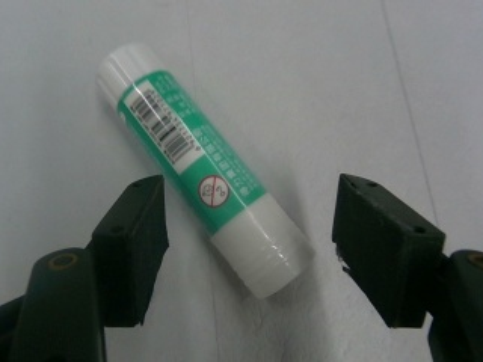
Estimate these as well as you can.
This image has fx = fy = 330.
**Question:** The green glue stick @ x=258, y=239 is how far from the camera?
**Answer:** Around 10.1 cm.

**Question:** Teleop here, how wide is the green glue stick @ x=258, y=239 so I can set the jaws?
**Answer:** Around 2.2 cm.

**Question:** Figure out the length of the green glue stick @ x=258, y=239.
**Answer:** Around 9.5 cm.

